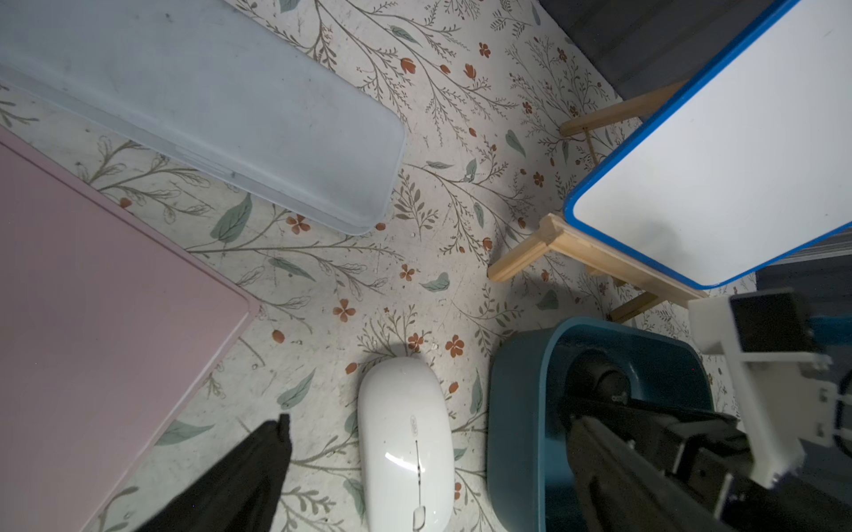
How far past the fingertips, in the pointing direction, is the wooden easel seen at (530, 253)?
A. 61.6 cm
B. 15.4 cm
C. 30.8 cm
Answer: B
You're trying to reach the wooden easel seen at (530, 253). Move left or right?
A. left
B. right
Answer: B
